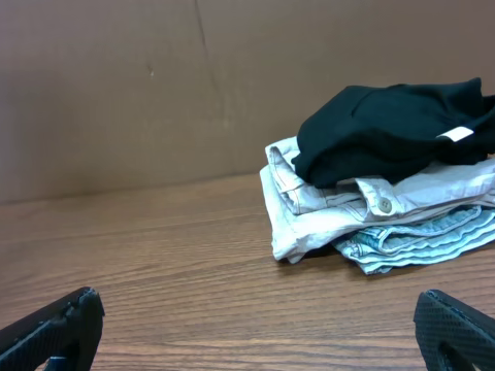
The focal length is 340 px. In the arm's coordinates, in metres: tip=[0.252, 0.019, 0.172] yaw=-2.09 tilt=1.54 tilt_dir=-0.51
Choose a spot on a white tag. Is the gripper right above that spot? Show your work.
White tag: at (459, 133)
Where the gripper would land: below the picture
Error right in the picture ≈ 0.187 m
Error up in the picture ≈ 0.244 m
Picture right, in the arm's axes = (cos(yaw), sin(yaw)) = (cos(-2.09), sin(-2.09)) = (-0.496, -0.868)
Picture up, in the arm's axes = (-sin(yaw), cos(yaw)) = (0.868, -0.496)
Move = error right * picture right + error up * picture up = 0.187 * (-0.496, -0.868) + 0.244 * (0.868, -0.496) = (0.119, -0.283) m
Target = tip + move = (0.252, 0.019) + (0.119, -0.283) = (0.371, -0.264) m
Distance to move = sqrt(0.119^2 + (-0.283)^2) = 0.307 m
Lined up (within 0.02 m)? 0.307 >= 0.02, so no
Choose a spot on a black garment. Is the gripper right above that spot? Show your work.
Black garment: at (367, 137)
Where the gripper would land: below the picture
Error right in the picture ≈ 0.100 m
Error up in the picture ≈ 0.247 m
Picture right, in the arm's axes = (cos(yaw), sin(yaw)) = (cos(-2.09), sin(-2.09)) = (-0.496, -0.868)
Picture up, in the arm's axes = (-sin(yaw), cos(yaw)) = (0.868, -0.496)
Move = error right * picture right + error up * picture up = 0.100 * (-0.496, -0.868) + 0.247 * (0.868, -0.496) = (0.165, -0.209) m
Target = tip + move = (0.252, 0.019) + (0.165, -0.209) = (0.417, -0.190) m
Distance to move = sqrt(0.165^2 + (-0.209)^2) = 0.266 m
Lined up (within 0.02 m)? 0.266 >= 0.02, so no
